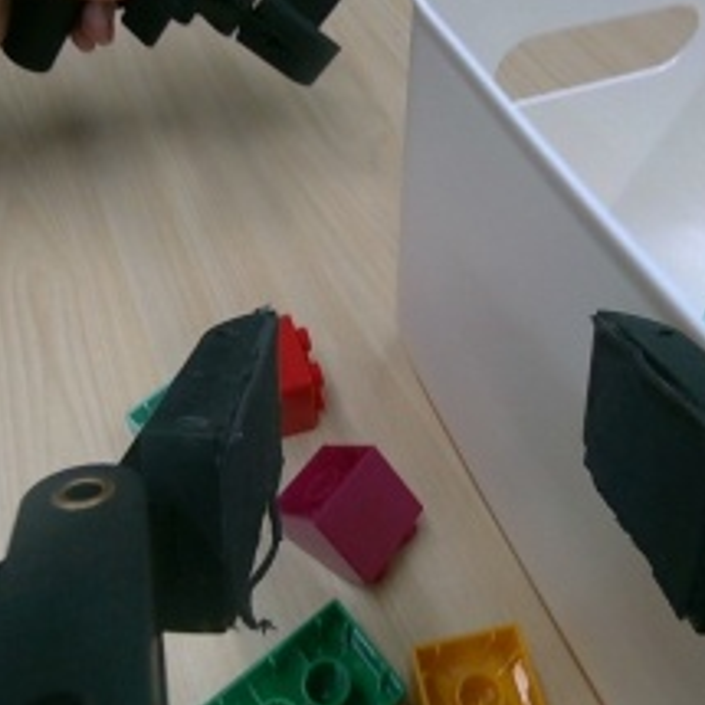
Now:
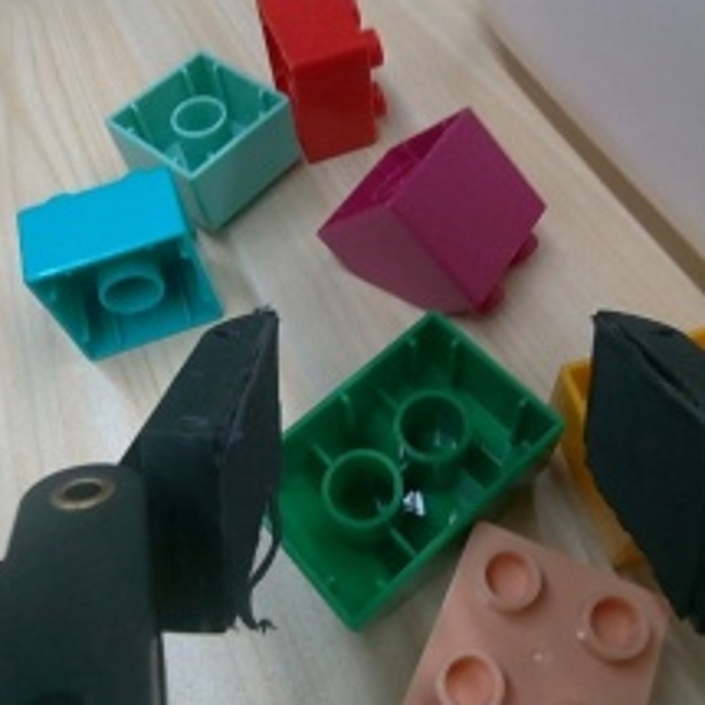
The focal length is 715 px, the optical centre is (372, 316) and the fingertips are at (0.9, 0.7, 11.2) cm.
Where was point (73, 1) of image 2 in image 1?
[100, 271]
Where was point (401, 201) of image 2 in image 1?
[328, 512]
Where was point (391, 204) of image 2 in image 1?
[317, 521]
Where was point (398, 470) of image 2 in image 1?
out of view
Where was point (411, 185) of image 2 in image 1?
[336, 498]
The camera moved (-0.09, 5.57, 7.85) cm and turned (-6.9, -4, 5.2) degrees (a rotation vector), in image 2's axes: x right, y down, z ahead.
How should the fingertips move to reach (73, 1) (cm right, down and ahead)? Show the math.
In image 1: (100, 271)
Lens distortion: small
Without the rotation = (100, 271) rotated by (6.9, 4, -5.2) degrees = (146, 208)
Disparity in y = 208 − 1 = 207 px
Pixels from centre = 208 − 316 = -108 px
Depth = (focal length × move down − pixels from centre × move ahead) ÷ disparity = (715 × 5.57 − (-108) × 7.85) ÷ 207 = (3982.55 − (-847.8)) ÷ 207 = 4830.35 ÷ 207 = 23.3 cm
Right of the camera = (x − centre x) × depth ÷ focal length = (73 − 372) × 23.3 ÷ 715 = -9.7 cm
Down from the camera = (y − centre y) × depth ÷ focal length = (1 − 316) × 23.3 ÷ 715 = -10.3 cm
Offset = (right, down, depth) − fingertips = (-9.7, -10.3, 23.3) − (0.9, 0.7, 11.2) = (-10.6, -11.0, 12.1) cm
Between the fingers? no
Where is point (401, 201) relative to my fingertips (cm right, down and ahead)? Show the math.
In image 1: (328, 512)
Lens distortion: small
Without the rotation = (328, 512) rotated by (6.9, 4, -5.2) degrees = (392, 423)
Disparity in y = 423 − 201 = 222 px
Pixels from centre = 423 − 316 = 107 px
Depth = (focal length × move down − pixels from centre × move ahead) ÷ disparity = (715 × 5.57 − 107 × 7.85) ÷ 222 = (3982.55 − 839.95) ÷ 222 = 3142.6 ÷ 222 = 14.2 cm
Right of the camera = (x − centre x) × depth ÷ focal length = (401 − 372) × 14.2 ÷ 715 = 0.6 cm
Down from the camera = (y − centre y) × depth ÷ focal length = (201 − 316) × 14.2 ÷ 715 = -2.3 cm
Offset = (right, down, depth) − fingertips = (0.6, -2.3, 14.2) − (0.9, 0.7, 11.2) = (-0.3, -3.0, 3.0) cm
Between the fingers? no
